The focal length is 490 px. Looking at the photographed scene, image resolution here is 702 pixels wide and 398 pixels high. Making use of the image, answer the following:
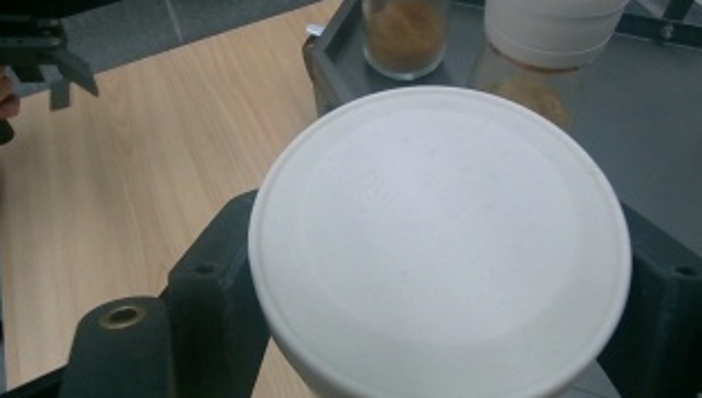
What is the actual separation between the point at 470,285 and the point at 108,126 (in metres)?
0.60

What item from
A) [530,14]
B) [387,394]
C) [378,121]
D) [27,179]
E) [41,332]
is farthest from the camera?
[27,179]

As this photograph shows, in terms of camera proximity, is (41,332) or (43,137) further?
(43,137)

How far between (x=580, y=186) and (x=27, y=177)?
2.011 feet

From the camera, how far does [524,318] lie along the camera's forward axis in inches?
2.74

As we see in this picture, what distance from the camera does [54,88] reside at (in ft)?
2.06

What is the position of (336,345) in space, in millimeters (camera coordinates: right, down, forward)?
(-2, 21, 70)

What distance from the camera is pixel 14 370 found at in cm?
43.1

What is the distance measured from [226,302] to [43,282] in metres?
0.49

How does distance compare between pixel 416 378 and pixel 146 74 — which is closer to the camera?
pixel 416 378

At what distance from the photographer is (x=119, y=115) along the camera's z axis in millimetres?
595

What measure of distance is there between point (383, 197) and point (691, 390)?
58mm

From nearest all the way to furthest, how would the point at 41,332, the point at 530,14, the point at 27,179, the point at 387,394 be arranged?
the point at 387,394 < the point at 530,14 < the point at 41,332 < the point at 27,179

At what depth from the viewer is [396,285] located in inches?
2.91

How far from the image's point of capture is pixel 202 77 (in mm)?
622

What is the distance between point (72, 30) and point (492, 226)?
204.5 centimetres

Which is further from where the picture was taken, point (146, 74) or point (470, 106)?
point (146, 74)

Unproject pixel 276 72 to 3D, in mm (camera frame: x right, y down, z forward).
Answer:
(-94, -160, 619)

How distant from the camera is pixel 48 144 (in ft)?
1.89

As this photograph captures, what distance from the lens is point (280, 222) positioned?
8.1 cm

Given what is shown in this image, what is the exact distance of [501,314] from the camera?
0.07 meters

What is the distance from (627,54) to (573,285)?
16.29 inches

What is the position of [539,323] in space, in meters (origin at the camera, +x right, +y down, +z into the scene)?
(0.027, 0.018, 0.069)
